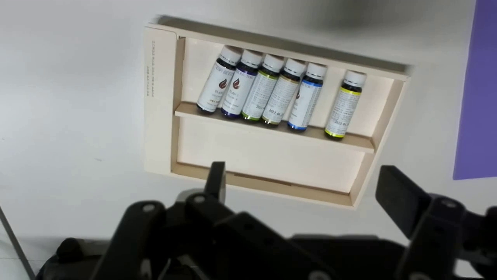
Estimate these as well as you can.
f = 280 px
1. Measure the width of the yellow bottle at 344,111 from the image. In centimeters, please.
2.5 cm.
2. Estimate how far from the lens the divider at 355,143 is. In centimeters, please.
34.8 cm.
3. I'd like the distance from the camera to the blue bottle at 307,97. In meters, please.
0.321 m.
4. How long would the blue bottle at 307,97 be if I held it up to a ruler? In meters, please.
0.079 m.
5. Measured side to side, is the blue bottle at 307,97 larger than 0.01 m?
Yes.
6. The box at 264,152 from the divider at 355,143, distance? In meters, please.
0.113 m.
